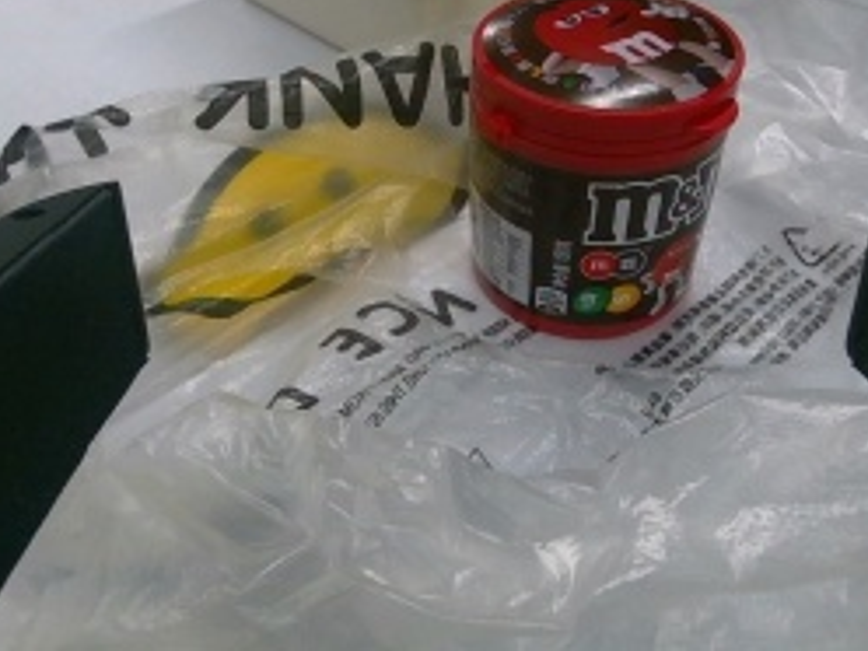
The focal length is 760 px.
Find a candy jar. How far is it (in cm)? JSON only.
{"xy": [603, 159], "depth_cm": 16.8}
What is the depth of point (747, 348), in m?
0.20
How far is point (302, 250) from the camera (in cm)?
21.8
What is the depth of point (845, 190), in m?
0.24
